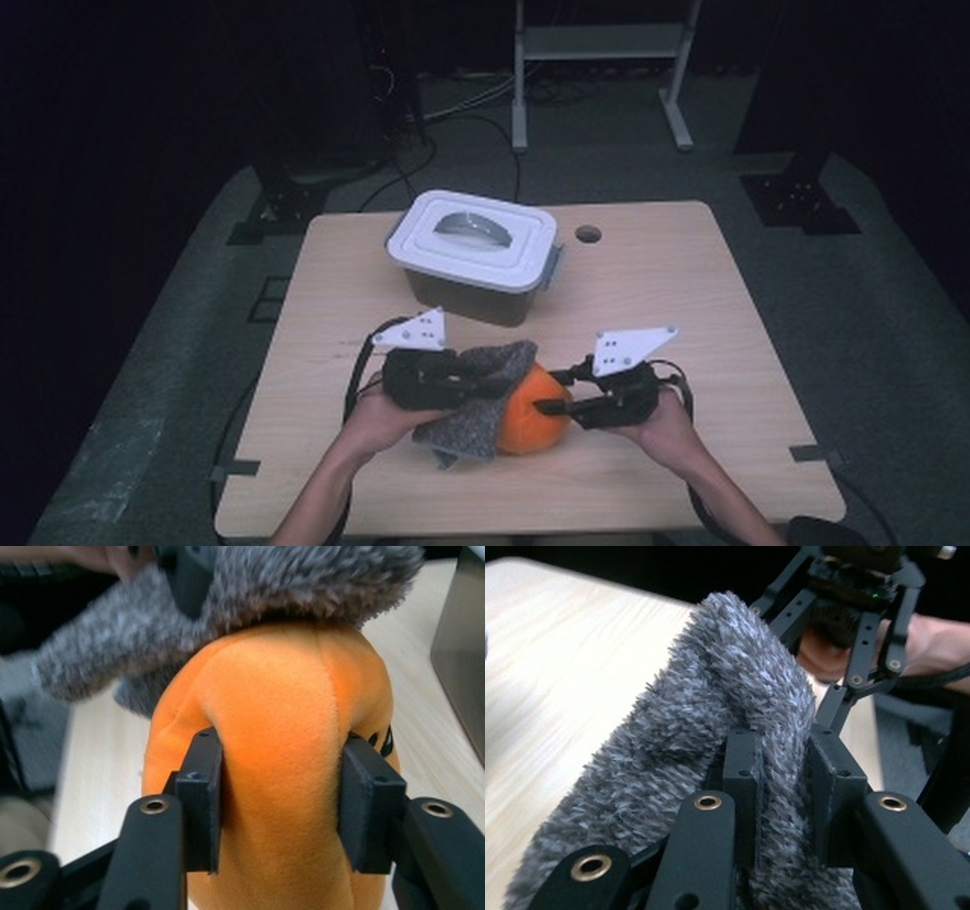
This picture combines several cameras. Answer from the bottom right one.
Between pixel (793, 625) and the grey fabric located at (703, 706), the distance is twelve centimetres.
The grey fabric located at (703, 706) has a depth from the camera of ten centimetres.
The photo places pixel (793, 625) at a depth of nineteen centimetres.
